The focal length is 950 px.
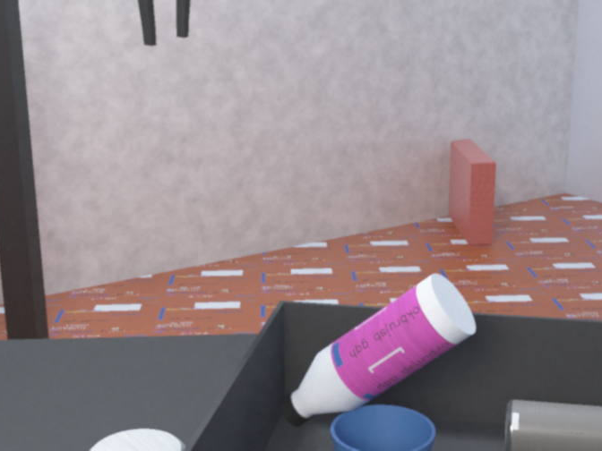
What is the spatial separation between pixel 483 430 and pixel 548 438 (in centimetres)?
9.4

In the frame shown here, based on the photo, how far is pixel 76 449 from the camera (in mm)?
926

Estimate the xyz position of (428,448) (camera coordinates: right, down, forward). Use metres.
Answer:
(0.103, 0.181, 0.766)

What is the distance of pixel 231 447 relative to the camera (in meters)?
0.79

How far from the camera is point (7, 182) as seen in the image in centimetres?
229.2

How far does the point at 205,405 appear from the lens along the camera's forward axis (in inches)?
39.78

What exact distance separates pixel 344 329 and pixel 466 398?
0.464 ft

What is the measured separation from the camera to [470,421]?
960mm

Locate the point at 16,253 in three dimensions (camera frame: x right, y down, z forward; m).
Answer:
(-0.693, 0.069, 2.341)

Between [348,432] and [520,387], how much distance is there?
0.706 ft

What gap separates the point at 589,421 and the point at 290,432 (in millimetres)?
288

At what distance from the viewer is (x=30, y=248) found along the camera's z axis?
7.747ft

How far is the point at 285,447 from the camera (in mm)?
916

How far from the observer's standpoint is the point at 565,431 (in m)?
0.86

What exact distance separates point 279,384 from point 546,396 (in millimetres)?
267

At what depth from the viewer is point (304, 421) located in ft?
2.74

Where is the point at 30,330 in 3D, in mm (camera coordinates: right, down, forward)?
(-677, 263, 2398)
